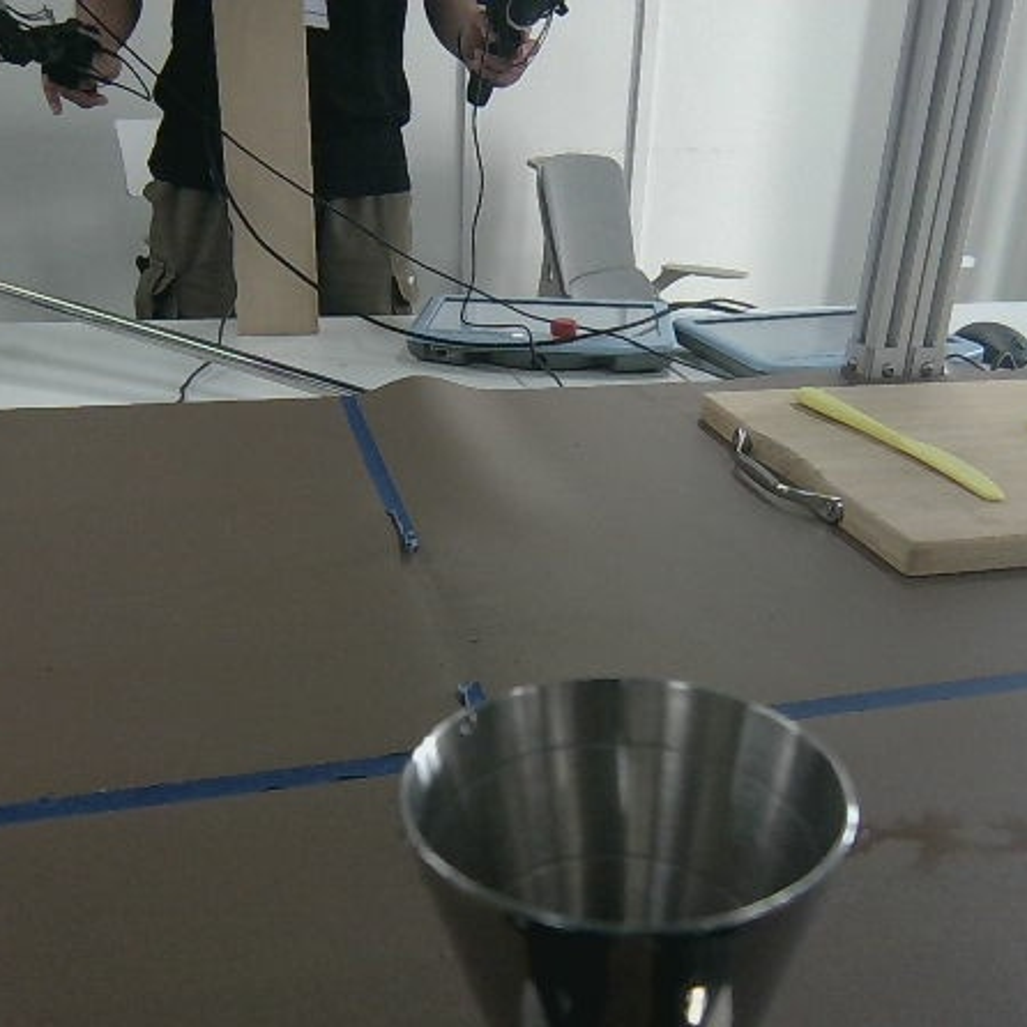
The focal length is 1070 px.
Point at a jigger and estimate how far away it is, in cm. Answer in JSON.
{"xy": [627, 841], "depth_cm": 19.5}
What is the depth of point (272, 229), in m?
1.200
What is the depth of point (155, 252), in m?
1.567
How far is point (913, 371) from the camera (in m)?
0.761
